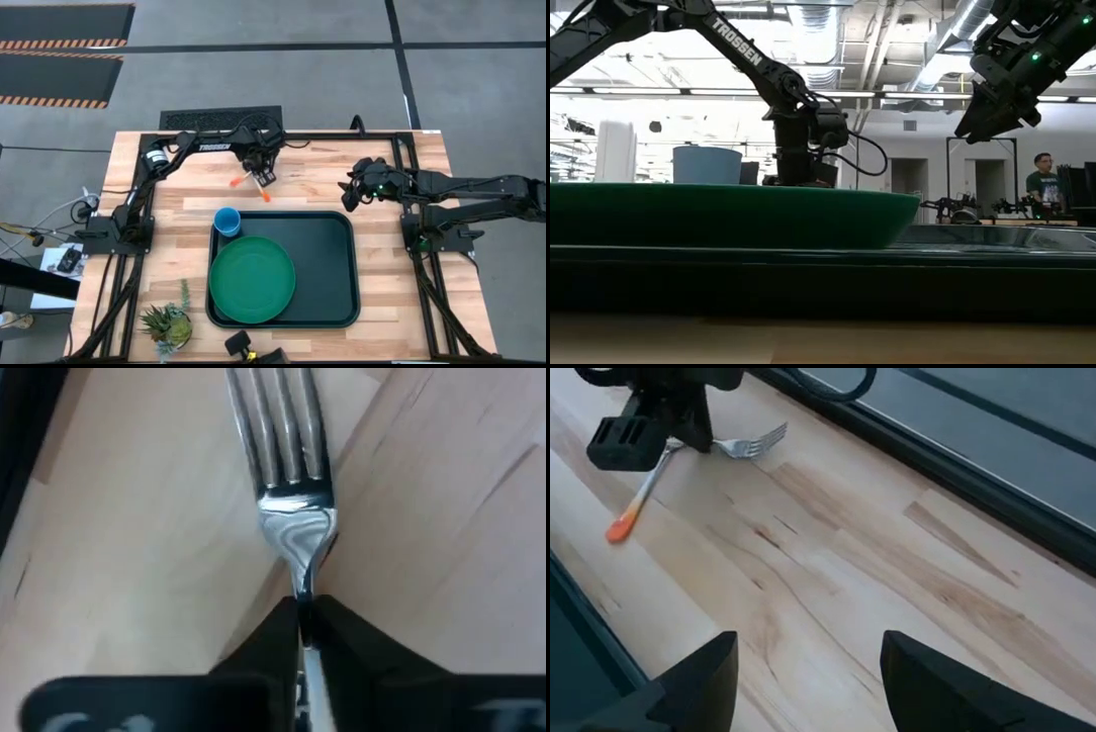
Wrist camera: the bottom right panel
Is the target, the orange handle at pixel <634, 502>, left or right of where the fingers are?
Left
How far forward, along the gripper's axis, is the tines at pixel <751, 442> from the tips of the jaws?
About 31.1cm
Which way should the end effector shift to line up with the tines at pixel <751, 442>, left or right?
Left
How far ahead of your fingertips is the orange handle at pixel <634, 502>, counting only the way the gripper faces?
About 26.1cm
